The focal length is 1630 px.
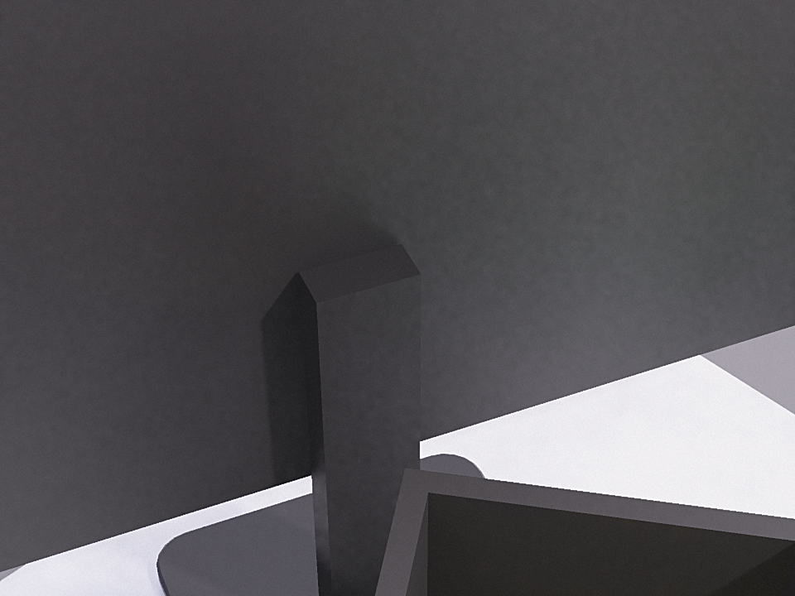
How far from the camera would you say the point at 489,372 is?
2.995 ft

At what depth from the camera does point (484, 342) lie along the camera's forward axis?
2.936 feet

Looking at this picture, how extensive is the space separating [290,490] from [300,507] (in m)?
0.027

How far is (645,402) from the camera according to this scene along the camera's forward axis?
1128mm

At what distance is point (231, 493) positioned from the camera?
0.892m

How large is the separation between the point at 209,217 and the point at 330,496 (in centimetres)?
19.6

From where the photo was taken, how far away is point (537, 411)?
1122mm

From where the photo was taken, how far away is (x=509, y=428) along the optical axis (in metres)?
1.111

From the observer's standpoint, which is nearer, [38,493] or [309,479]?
[38,493]

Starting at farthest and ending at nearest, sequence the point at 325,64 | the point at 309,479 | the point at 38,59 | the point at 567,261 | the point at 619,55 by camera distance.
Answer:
the point at 309,479 > the point at 567,261 > the point at 619,55 > the point at 325,64 > the point at 38,59

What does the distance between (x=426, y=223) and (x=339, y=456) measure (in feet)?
0.452

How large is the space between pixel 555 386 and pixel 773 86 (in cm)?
21.3

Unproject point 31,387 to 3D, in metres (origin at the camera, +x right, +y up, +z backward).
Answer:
(-0.177, -0.043, -0.787)

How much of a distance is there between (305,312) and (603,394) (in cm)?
37.6

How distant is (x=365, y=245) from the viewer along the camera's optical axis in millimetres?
814

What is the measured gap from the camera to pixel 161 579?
1.006 m

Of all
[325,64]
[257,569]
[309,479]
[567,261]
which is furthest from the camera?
[309,479]

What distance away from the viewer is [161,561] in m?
1.014

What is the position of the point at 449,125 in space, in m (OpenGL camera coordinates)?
(0.025, 0.083, -0.786)

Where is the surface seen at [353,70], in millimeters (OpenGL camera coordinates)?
(-20, 103, -743)

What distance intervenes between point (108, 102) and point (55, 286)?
10.0 cm

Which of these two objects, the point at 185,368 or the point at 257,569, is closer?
the point at 185,368
